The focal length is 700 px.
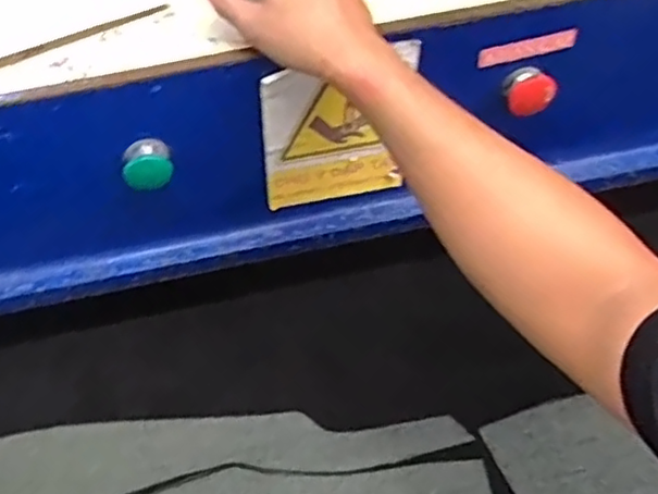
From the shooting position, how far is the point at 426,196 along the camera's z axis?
498 millimetres

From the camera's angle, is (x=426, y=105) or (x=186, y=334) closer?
(x=426, y=105)

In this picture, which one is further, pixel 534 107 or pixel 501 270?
pixel 534 107

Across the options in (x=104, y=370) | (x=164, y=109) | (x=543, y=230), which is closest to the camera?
(x=543, y=230)

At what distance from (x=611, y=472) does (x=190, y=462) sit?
0.366 metres

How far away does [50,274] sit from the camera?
63.3 cm

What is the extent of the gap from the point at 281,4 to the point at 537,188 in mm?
213

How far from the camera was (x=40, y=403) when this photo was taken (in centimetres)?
66.7

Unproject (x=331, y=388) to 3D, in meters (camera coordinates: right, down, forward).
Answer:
(0.000, 0.133, 0.677)

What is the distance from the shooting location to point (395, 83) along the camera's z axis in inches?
18.66

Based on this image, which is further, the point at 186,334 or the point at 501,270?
the point at 186,334

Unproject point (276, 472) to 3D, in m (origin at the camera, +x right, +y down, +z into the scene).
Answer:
(-0.049, 0.202, 0.646)

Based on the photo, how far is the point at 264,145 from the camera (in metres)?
0.598

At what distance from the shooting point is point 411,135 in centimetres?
48.0

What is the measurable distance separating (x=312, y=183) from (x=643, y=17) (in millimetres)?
311

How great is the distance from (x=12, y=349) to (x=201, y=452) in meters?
0.215

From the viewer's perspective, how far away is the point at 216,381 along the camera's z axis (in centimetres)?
68.6

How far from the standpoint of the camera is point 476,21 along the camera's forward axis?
550mm

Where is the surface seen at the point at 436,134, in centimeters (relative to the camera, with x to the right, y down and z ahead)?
(7.1, -7.6, 47.5)

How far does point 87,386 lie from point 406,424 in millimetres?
308

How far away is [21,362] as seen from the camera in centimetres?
67.2

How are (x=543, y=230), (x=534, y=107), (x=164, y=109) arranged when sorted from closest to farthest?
(x=543, y=230) < (x=164, y=109) < (x=534, y=107)

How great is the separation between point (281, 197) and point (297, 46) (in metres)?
0.206
